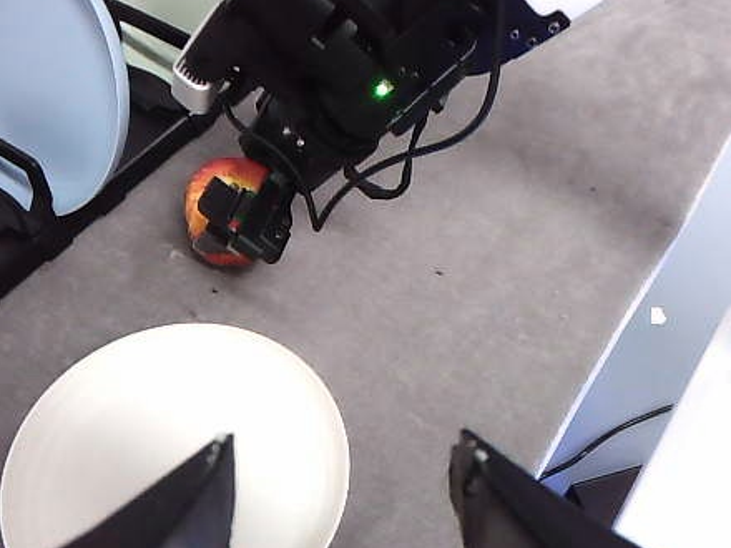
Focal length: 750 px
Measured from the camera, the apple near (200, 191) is 21 in away.
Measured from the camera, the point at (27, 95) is 22 in away.
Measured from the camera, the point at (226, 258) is 21 in away.
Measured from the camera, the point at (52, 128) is 22 in away.
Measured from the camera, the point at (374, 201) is 24 in away.
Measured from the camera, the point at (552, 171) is 25 in away.
